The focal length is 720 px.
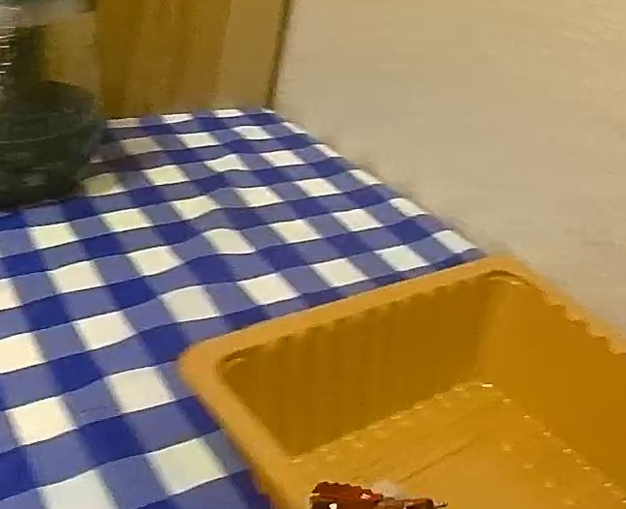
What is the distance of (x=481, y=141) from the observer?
53.8cm

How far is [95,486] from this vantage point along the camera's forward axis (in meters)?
0.30

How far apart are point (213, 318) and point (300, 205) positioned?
6.62 inches

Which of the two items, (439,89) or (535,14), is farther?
(439,89)

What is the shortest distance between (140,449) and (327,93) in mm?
432

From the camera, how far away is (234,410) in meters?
0.27

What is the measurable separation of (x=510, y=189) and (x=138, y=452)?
13.05 inches

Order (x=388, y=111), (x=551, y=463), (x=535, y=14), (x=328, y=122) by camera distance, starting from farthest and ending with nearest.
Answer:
1. (x=328, y=122)
2. (x=388, y=111)
3. (x=535, y=14)
4. (x=551, y=463)

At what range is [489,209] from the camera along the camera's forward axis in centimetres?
54.2

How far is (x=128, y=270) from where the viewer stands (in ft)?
1.49

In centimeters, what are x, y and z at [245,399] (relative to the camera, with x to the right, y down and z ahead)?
(-3.0, 6.2, 31.0)

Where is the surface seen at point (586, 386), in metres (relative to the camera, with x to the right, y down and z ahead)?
(0.146, 0.068, 0.362)

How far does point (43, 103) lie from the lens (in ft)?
1.53

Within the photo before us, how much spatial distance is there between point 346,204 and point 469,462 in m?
0.27

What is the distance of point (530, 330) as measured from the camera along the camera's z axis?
390 millimetres

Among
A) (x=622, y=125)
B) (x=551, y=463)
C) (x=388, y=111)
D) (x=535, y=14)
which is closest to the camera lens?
(x=551, y=463)

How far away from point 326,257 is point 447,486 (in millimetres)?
208

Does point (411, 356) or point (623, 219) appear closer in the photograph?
point (411, 356)

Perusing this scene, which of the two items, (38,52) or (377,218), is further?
(377,218)

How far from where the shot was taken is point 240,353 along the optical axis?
0.30 meters

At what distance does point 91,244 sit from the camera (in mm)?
474

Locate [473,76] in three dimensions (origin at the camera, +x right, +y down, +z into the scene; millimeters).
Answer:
(119, -137, 531)

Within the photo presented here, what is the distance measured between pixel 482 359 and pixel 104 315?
221mm
